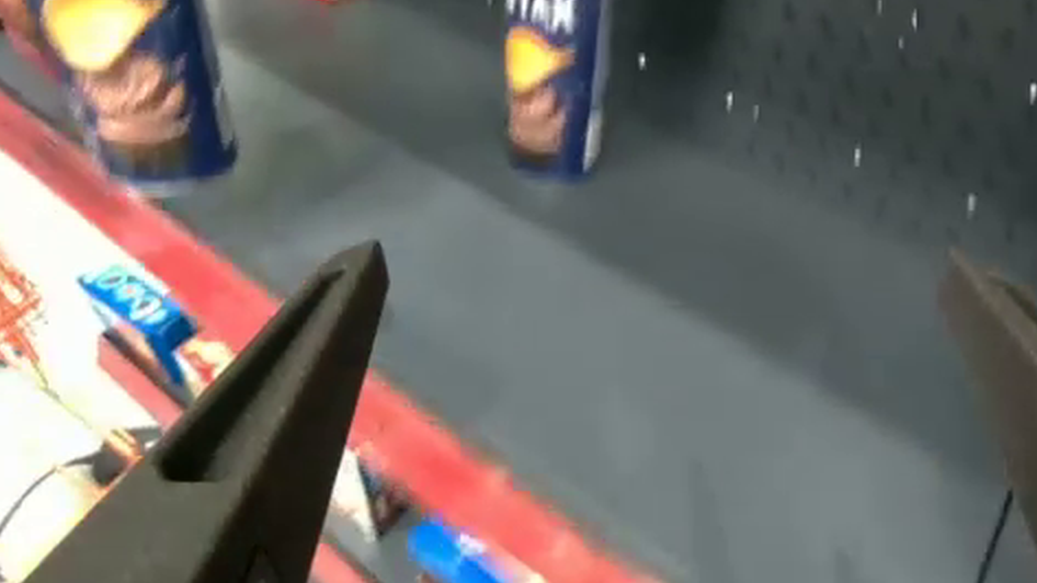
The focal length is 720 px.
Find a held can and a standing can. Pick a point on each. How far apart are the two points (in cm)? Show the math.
Held can: at (137, 47), depth ≈ 31.4 cm
Standing can: at (553, 27), depth ≈ 40.1 cm
Gap in the image plane ≈ 18.1 cm
Depth gap = 40.1 - 31.4 = 8.7 cm
Distance = √(gap in the image plane² + depth gap²) = √(18.1² + 8.7²) = 20.1 cm
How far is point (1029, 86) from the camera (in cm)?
38.1
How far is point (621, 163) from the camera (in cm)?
46.6
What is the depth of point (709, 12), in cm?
46.9
